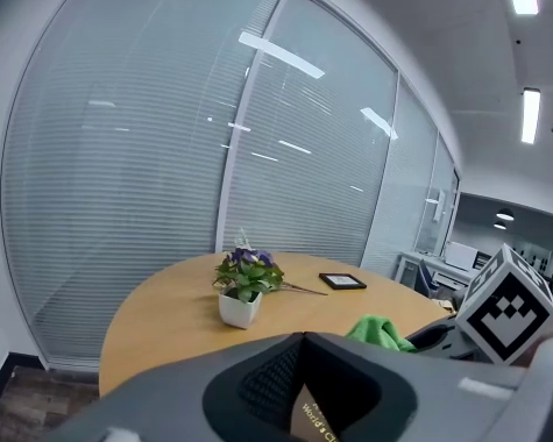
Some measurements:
Operator: I'd like the distance from the camera to the small white pot at pixel (236, 307). Answer in millimetres. Answer in JSON.
Robot: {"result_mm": 281}
Operator: Range to the spot at pixel (326, 249), in millimetres? Answer in JSON.
Robot: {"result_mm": 1075}
Operator: how far away is the spot at pixel (382, 311) from the camera in this shot
Answer in millimetres. Answer in JSON.
Robot: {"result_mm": 407}
Operator: For this image, determine the depth of the spot at pixel (349, 249). Answer in millimetres. Answer in JSON.
Robot: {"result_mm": 1180}
